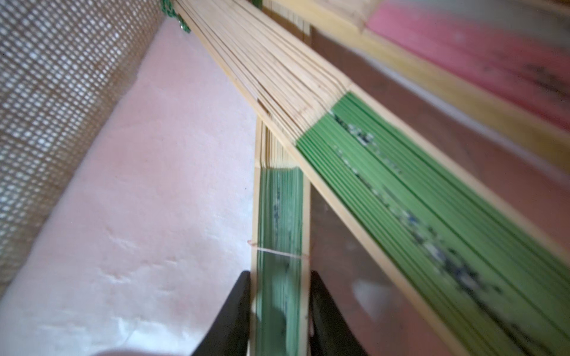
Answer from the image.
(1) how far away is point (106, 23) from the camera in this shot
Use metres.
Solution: Looks like 0.105 metres.
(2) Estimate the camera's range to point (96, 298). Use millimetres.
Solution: I'd estimate 105 millimetres.
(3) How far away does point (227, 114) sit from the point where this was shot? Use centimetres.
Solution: Estimated at 11.6 centimetres.
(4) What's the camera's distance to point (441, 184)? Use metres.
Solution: Maybe 0.062 metres.
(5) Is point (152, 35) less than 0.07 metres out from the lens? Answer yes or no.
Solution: No.
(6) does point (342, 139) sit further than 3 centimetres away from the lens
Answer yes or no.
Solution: Yes.
